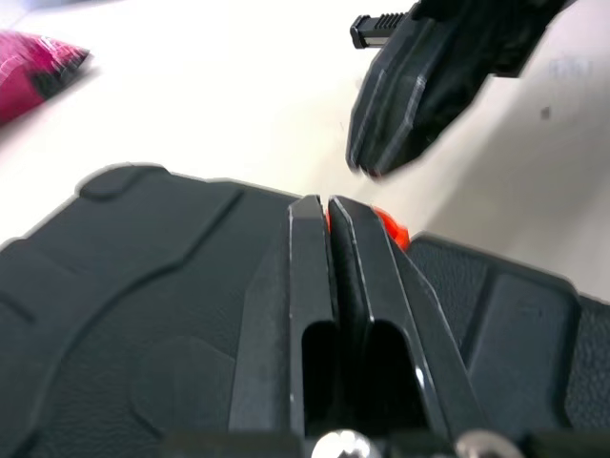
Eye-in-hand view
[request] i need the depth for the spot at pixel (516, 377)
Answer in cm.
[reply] About 11.3cm.
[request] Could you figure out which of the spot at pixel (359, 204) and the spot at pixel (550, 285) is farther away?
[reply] Farther: the spot at pixel (550, 285)
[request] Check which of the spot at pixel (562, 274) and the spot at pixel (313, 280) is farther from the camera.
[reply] The spot at pixel (562, 274) is the more distant one.
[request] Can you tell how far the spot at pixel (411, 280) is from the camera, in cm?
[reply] 6.5cm from the camera.
